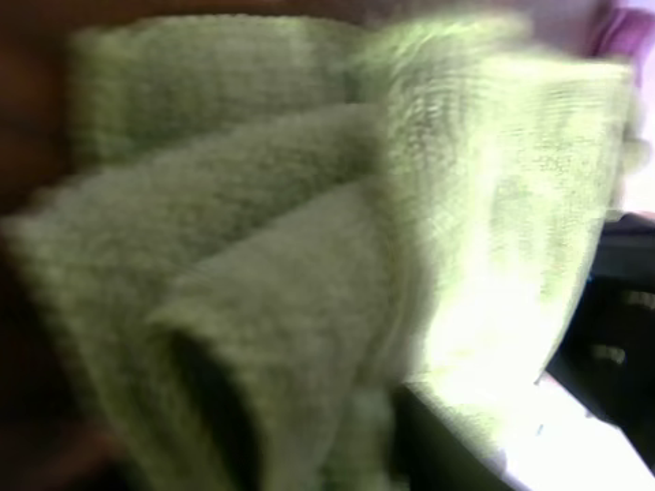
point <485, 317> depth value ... 0.124 metres
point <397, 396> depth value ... 0.085 metres
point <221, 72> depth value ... 0.079 metres
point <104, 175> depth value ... 0.065 metres
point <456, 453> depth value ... 0.072 metres
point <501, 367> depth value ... 0.133 metres
